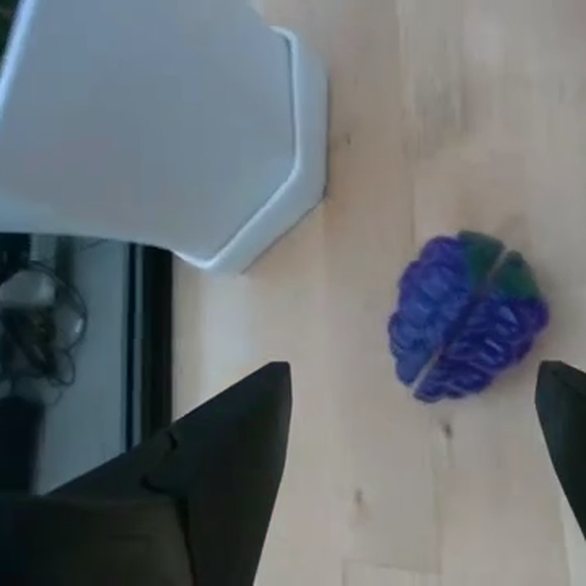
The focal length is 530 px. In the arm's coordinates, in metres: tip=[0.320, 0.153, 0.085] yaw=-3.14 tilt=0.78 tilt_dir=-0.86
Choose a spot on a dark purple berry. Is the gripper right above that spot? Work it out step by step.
Dark purple berry: pixel (467, 318)
Spot straight below the gripper: (543, 399)
Offset right in the picture ≈ -0.009 m
Offset up in the picture ≈ 0.023 m
Picture right, in the arm's axes = (cos(yaw), sin(yaw)) = (cos(-3.14), sin(-3.14)) = (-1.000, -0.002)
Picture up, in the arm's axes = (-sin(yaw), cos(yaw)) = (0.002, -1.000)
Move = offset right * picture right + offset up * picture up = -0.009 * (-1.000, -0.002) + 0.023 * (0.002, -1.000) = (0.009, -0.023) m
Target = tip + move = (0.320, 0.153) + (0.009, -0.023) = (0.329, 0.130) m
Distance to move = sqrt(0.009^2 + (-0.023)^2) = 0.025 m
Lined up (within 0.02 m)? 0.025 >= 0.02, so no
